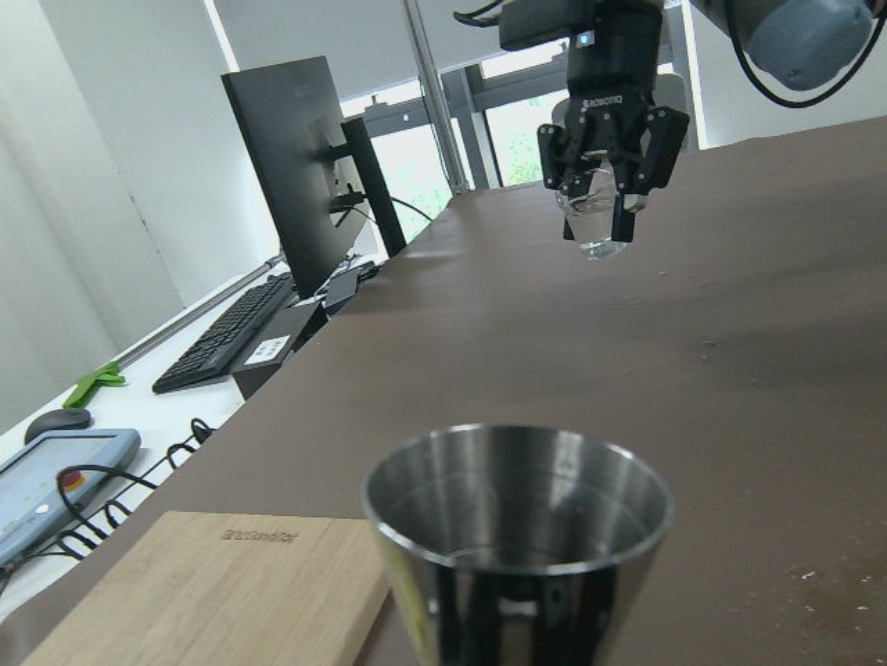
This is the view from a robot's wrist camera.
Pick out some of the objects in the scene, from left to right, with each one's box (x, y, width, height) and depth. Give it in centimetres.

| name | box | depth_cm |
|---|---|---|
| black computer mouse | [25, 408, 66, 36] | 107.2 |
| wooden cutting board | [26, 512, 361, 154] | 45.8 |
| black keyboard | [152, 273, 143, 121] | 113.9 |
| black computer monitor | [222, 57, 183, 241] | 106.6 |
| black box | [230, 302, 97, 96] | 103.4 |
| metal cup | [363, 425, 311, 241] | 20.0 |

